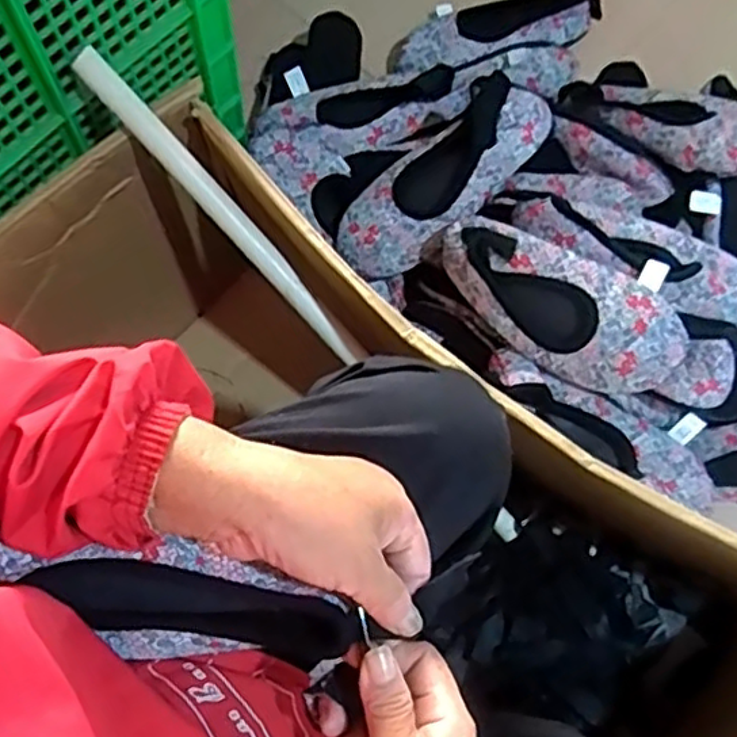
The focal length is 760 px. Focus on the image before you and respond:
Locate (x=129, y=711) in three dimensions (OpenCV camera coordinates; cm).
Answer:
(-11.5, 16.4, 33.7)

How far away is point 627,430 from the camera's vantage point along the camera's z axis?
0.775m

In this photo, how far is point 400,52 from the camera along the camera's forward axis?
41.28 inches

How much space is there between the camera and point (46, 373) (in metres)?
0.316

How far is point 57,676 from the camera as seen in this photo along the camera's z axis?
29.5cm

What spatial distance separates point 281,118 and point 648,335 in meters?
0.471

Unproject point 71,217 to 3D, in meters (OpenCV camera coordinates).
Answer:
(-0.268, -0.131, 0.698)

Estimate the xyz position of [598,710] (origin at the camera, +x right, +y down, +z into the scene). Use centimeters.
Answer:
(22.4, 33.6, 71.5)

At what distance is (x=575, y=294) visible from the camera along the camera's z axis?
76.7 cm

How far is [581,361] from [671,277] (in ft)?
0.388

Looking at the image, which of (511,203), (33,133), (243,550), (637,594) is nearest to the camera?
(243,550)

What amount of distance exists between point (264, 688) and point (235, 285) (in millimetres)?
622

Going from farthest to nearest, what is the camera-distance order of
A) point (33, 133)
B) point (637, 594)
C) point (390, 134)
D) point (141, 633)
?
point (390, 134)
point (637, 594)
point (33, 133)
point (141, 633)

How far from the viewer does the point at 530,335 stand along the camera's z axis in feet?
2.553

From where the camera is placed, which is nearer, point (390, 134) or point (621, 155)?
point (621, 155)

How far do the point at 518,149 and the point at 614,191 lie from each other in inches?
4.48

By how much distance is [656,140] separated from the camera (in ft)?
2.915

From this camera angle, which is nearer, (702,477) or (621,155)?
(702,477)

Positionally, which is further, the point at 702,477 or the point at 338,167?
the point at 338,167

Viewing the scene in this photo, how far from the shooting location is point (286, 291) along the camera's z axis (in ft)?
2.371

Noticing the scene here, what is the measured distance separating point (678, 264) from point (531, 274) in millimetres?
142

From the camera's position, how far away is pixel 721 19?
3.756 ft

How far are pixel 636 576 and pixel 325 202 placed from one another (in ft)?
1.713
